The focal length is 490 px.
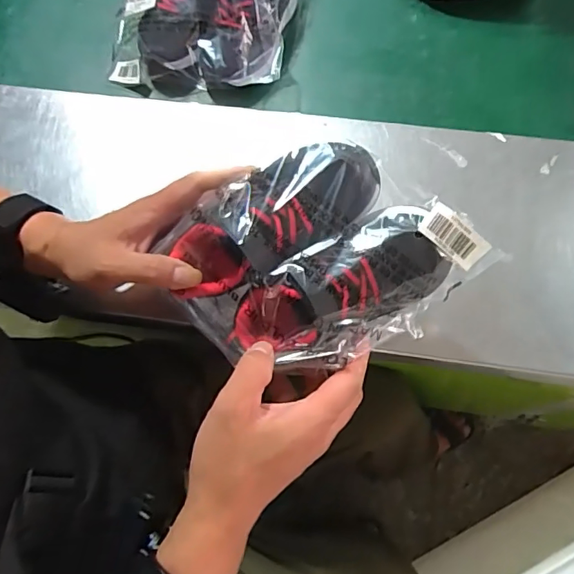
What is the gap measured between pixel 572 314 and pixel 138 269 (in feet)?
1.209

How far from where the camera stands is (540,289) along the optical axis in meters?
0.435

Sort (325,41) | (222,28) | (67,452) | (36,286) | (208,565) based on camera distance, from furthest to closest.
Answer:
1. (325,41)
2. (222,28)
3. (36,286)
4. (67,452)
5. (208,565)

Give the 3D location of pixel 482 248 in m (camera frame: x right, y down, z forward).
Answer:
(0.139, -0.028, 0.337)

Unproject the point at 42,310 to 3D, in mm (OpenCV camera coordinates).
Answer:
(-216, 20, 465)

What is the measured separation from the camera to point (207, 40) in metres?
0.538

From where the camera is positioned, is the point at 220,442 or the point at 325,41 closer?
the point at 220,442

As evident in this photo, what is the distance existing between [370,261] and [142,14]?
434 mm

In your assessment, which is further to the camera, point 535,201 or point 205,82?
point 205,82

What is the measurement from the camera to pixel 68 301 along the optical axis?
468mm

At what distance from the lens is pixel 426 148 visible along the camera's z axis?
0.496 meters

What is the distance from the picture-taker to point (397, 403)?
615 mm

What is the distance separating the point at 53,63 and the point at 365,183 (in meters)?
0.474

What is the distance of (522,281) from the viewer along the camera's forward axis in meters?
0.438

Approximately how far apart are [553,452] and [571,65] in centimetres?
77.8

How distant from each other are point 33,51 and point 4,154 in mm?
169

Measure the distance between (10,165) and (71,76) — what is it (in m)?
0.138

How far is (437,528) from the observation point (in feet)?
3.281

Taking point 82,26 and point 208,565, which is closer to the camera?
point 208,565

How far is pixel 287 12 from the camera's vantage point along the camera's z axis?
58.3 cm

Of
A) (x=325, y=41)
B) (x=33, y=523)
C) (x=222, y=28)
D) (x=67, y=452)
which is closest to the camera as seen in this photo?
(x=33, y=523)

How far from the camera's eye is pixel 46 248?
397mm

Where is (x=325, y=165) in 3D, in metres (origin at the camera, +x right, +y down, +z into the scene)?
(0.029, -0.088, 0.353)
